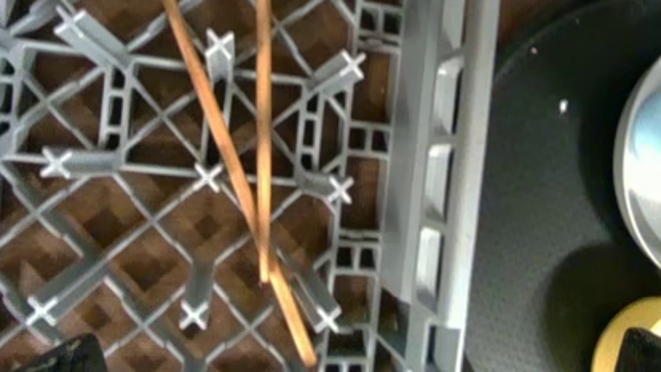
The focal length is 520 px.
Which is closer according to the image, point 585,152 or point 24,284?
point 24,284

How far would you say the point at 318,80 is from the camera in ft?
0.917

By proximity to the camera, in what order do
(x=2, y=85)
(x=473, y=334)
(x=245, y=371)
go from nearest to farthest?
(x=2, y=85) → (x=245, y=371) → (x=473, y=334)

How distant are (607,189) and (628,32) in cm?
10.7

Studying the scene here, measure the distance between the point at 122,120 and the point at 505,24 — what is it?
23.4cm

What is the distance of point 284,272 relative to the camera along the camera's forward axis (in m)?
0.283

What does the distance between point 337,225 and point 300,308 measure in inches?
1.97

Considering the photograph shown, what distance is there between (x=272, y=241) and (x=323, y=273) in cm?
3.7

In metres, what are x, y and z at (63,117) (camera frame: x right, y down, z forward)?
(-0.130, -0.034, 0.261)

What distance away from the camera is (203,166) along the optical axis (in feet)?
0.901

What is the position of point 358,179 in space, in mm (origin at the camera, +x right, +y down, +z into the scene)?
(17, -4, 303)

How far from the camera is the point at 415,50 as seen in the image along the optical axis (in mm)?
271

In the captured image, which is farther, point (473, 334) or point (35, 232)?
point (473, 334)

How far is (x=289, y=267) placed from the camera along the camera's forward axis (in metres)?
0.284

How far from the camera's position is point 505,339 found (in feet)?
1.087

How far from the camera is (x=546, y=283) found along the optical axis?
0.336 m

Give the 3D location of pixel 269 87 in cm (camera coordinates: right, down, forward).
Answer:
(-3.0, -4.9, 25.7)

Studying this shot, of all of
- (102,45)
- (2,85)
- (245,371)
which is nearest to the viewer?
(102,45)

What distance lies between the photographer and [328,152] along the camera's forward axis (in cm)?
29.5

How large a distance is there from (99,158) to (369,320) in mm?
165

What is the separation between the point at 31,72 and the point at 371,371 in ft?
0.783

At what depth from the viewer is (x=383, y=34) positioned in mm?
292

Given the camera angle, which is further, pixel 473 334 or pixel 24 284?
pixel 473 334
